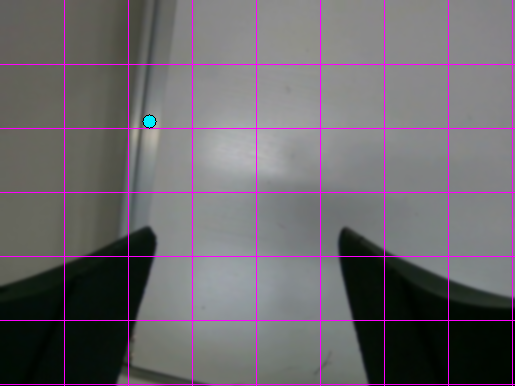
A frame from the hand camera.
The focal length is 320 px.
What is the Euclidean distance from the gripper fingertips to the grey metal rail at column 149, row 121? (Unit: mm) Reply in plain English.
I'd put it at 325mm.
